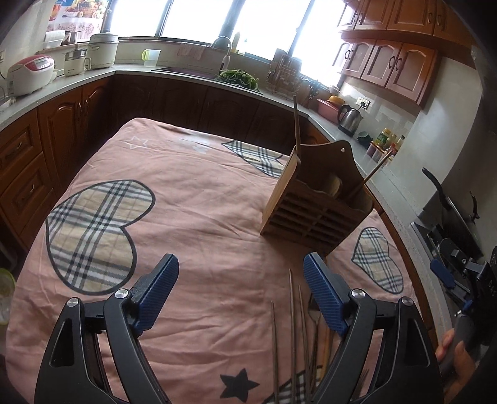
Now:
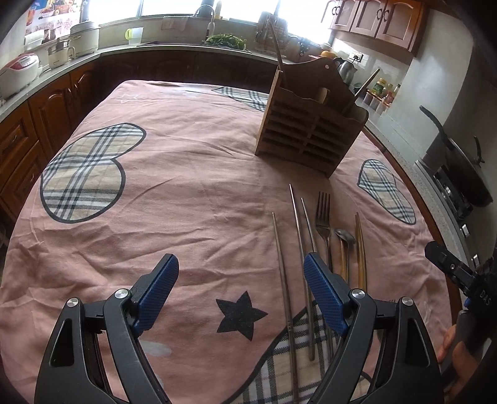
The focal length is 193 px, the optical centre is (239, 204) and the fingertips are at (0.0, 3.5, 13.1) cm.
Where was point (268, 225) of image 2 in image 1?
[266, 311]
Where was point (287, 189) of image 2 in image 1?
[287, 274]
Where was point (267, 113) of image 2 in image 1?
[279, 201]
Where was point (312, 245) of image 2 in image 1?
[303, 327]
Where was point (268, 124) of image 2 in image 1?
[277, 210]
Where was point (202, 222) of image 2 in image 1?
[210, 310]
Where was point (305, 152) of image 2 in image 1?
[307, 236]
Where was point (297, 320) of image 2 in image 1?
[282, 388]
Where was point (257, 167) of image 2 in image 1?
[261, 250]
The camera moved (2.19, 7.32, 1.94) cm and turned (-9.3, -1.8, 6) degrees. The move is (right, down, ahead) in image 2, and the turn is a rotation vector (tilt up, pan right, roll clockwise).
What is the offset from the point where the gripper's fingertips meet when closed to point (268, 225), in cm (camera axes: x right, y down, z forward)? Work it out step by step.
Match in image 1: (266, 311)
Lens distortion: too large to triangulate
Estimated depth ≈ 21.5 cm
Right of the camera = (x - centre x) · depth / focal length = (268 - 239) · 21.5 / 193 = 3.2 cm
Down from the camera = (y - centre y) · depth / focal length = (225 - 204) · 21.5 / 193 = 2.3 cm
From the fingertips = (right, down, depth) - fingertips = (3.2, 2.3, 21.5) - (0.0, 3.5, 13.1) = (3.2, -1.2, 8.4) cm
Between the fingers? no
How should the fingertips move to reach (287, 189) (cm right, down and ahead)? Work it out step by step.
Match in image 1: (287, 274)
Lens distortion: too large to triangulate
Estimated depth ≈ 26.0 cm
Right of the camera ≈ 6.7 cm
Down from the camera ≈ -2.0 cm
From the fingertips = (right, down, depth) - fingertips = (6.7, -2.0, 26.0) - (0.0, 3.5, 13.1) = (6.7, -5.5, 12.9) cm
Between the fingers? no
